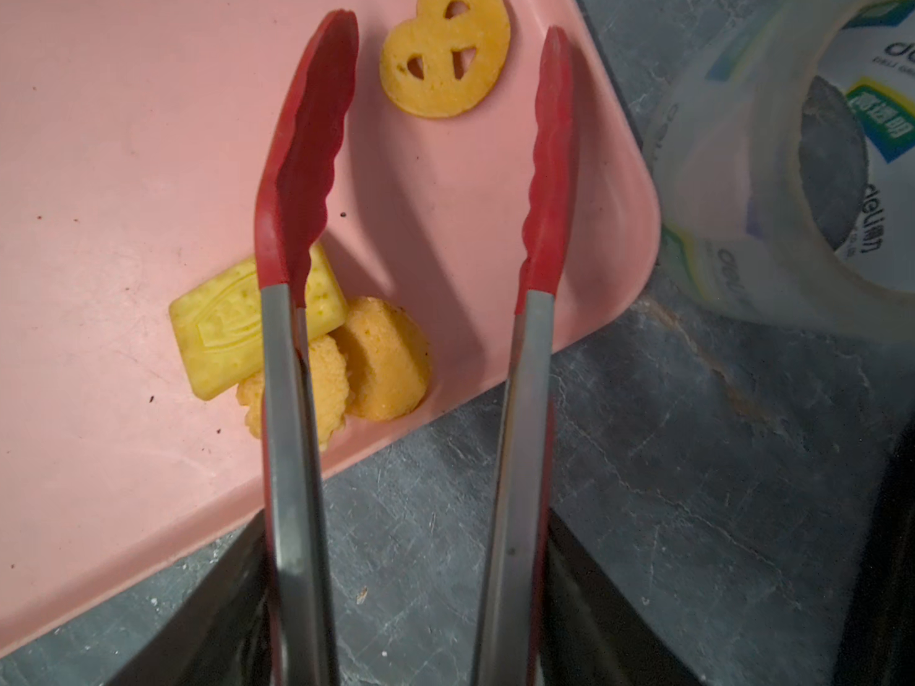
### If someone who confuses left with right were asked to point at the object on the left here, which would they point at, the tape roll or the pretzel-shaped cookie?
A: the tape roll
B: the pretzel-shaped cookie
A: the tape roll

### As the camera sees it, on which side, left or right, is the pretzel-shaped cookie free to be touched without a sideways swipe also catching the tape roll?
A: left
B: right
A: left

